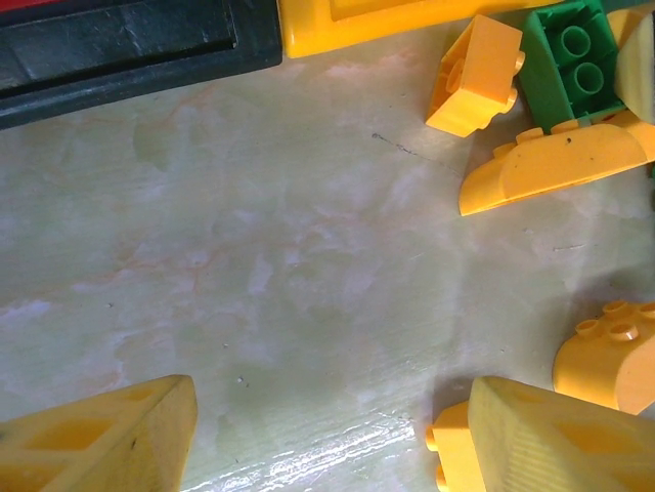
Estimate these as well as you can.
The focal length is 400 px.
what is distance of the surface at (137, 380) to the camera 0.145 m
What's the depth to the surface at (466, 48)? 0.155 m
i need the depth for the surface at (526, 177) 0.142 m
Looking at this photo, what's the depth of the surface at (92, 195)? 0.149 m
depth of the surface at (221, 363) 0.150 m
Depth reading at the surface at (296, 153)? 0.163 m
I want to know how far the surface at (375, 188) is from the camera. 0.167 m
